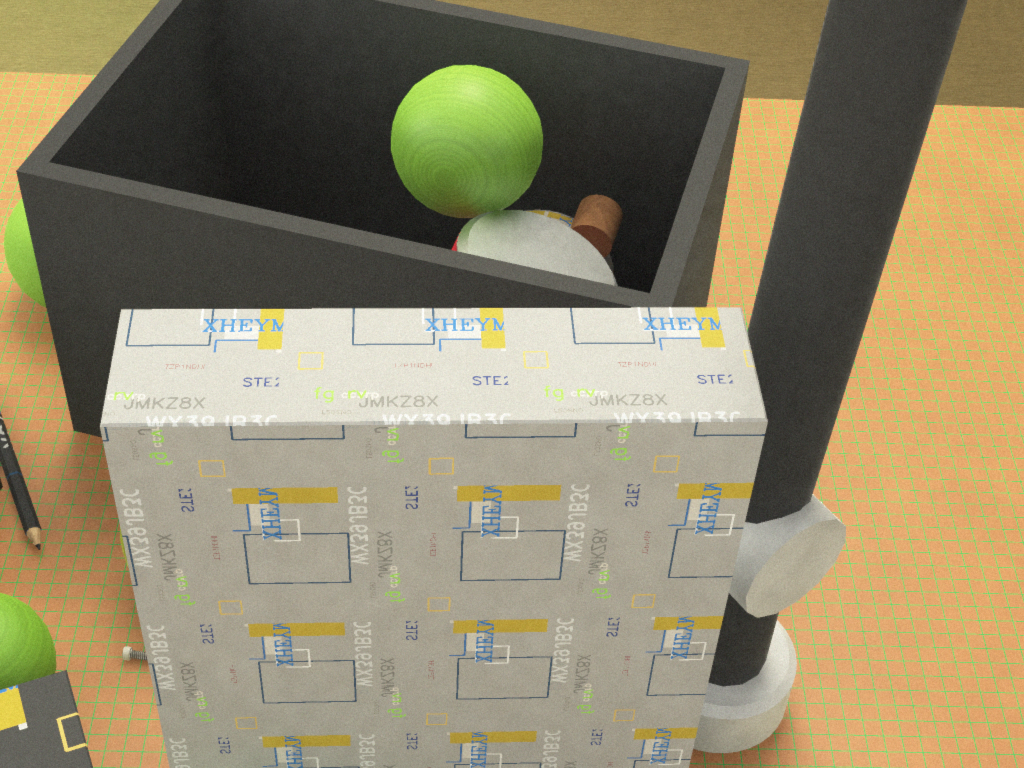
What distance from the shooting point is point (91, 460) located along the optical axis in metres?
0.816

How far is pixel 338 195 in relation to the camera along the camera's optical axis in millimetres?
924

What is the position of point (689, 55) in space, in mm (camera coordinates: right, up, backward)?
(90, 166, -800)

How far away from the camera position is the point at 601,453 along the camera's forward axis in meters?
0.495

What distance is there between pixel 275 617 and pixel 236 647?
23mm

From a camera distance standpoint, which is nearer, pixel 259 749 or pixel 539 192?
pixel 259 749

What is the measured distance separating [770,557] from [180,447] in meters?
0.241

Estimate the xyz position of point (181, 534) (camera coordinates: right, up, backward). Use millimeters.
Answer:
(-107, -49, -512)

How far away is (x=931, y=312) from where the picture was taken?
926mm

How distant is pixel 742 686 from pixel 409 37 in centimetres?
37.8

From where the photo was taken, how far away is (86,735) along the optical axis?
2.302 ft

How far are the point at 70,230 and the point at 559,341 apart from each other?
0.314m

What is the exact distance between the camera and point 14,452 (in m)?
0.812

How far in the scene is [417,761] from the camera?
0.616 m

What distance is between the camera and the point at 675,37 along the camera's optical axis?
2327mm

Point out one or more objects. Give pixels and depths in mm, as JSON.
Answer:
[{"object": "box", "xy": [431, 529], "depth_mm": 517}]

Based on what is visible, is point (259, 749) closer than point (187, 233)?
Yes
